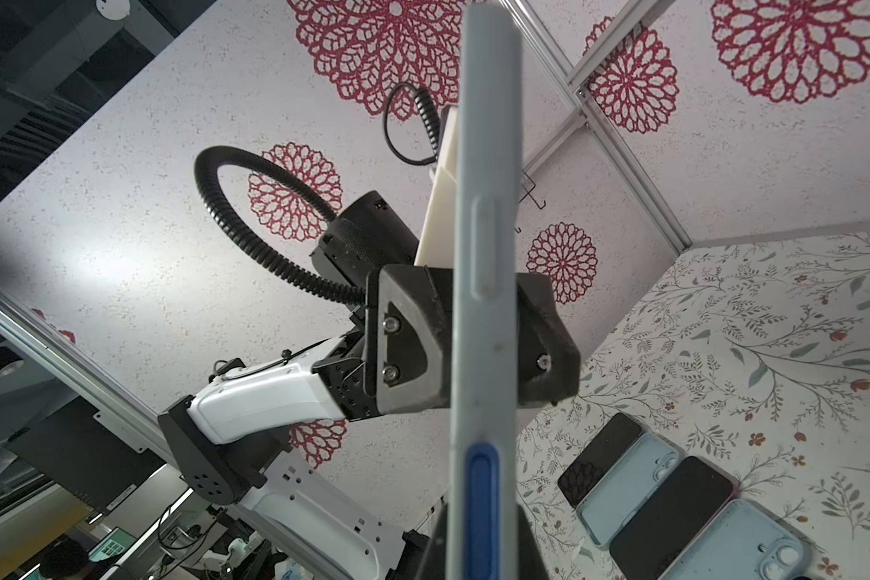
Query: how far is the light blue case at 631,481 from the bare phone at 692,494 in real life
Result: Around 87 mm.
Query: How long is the bare phone at 692,494 please?
Result: Around 146 mm.
Query: If I'm looking through this camera, how far away is the light blue case at 631,481?
Result: Around 476 mm.
